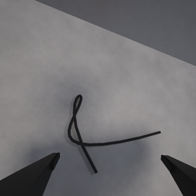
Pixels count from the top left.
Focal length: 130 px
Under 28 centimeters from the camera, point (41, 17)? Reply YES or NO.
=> YES
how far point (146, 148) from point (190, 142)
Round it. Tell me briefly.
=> Straight-line distance, point (146, 148) to point (190, 142): 7 centimeters.
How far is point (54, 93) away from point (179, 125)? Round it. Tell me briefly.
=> Between point (54, 93) and point (179, 125), the distance is 18 centimeters.
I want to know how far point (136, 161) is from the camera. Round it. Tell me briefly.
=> Relative to the camera, point (136, 161) sits at a depth of 15 centimeters.
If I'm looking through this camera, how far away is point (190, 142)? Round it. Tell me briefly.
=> The range from the camera to point (190, 142) is 18 centimeters.
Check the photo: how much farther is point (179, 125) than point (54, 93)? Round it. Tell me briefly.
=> Relative to point (54, 93), point (179, 125) is further back by 4 centimeters.
